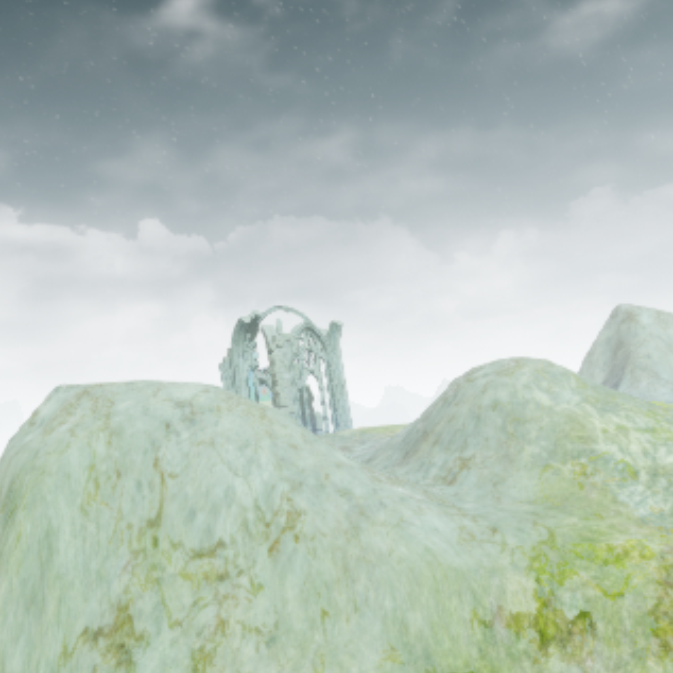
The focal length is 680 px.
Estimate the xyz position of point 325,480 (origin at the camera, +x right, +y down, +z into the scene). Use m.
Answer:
(-0.56, 4.19, 21.78)

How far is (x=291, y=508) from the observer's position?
68.5 ft

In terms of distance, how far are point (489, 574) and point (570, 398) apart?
9016 millimetres

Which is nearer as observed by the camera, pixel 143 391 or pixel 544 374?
pixel 143 391

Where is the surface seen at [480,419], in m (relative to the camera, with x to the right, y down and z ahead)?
(4.92, 2.78, 26.78)

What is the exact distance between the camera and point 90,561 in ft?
67.1

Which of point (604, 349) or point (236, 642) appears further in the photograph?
point (604, 349)

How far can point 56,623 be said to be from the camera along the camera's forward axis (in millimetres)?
19667

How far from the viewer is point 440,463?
26664 mm

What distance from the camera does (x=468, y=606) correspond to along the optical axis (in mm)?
19096

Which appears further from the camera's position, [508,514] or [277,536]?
[508,514]

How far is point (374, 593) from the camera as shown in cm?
1922

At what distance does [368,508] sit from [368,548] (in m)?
1.31

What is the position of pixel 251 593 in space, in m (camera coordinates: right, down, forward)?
(-2.52, 6.77, 19.77)

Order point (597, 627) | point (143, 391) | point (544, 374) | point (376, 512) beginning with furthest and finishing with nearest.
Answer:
1. point (544, 374)
2. point (143, 391)
3. point (376, 512)
4. point (597, 627)

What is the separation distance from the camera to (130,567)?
2027 centimetres

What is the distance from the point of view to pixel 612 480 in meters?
22.8

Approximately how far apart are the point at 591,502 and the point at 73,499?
50.3 ft

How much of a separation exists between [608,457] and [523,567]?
5.66 meters

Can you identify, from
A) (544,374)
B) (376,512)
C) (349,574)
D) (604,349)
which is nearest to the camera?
(349,574)

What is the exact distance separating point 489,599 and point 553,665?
1803 millimetres

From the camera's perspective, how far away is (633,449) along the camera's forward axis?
23.7 metres

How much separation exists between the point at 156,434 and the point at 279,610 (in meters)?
6.60
